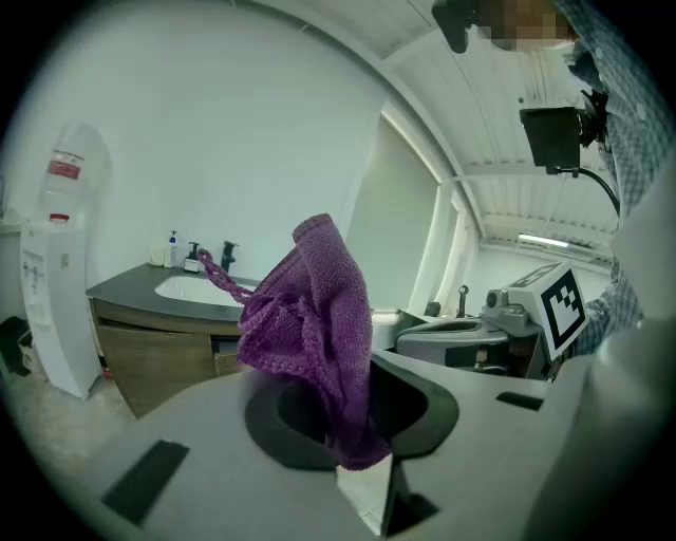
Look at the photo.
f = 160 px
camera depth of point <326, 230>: 7 cm
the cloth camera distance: 7 cm
